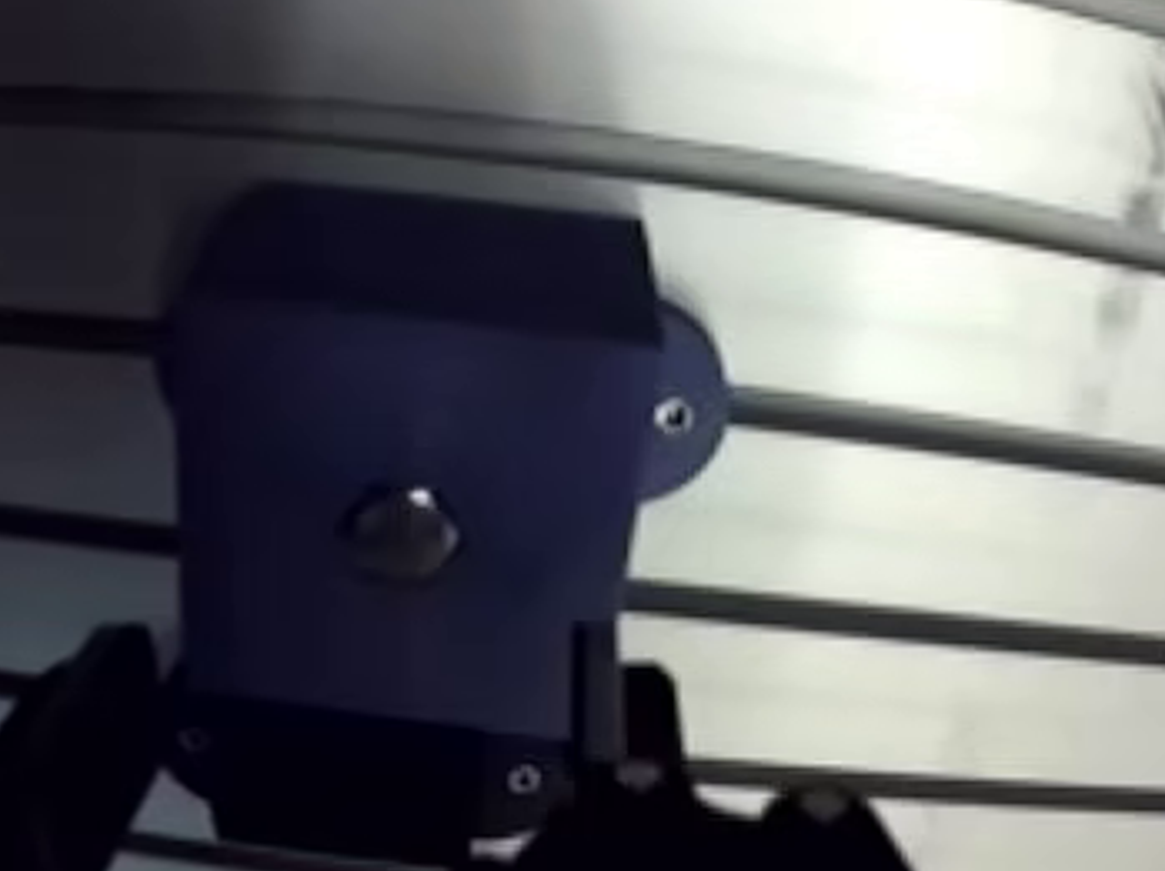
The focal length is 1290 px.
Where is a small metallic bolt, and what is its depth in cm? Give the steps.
Location: (402, 532)
Endpoints: (345, 533), (458, 533)
Size in the image = 458 - 345 = 113 px
Physical size ≈ 1.8 cm
Depth = focal length × physical size / size in the image = 1290 × 1.8 / 113 = 20.5 cm
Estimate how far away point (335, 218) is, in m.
0.223
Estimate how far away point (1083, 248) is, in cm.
25.3
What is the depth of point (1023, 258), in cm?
25.2
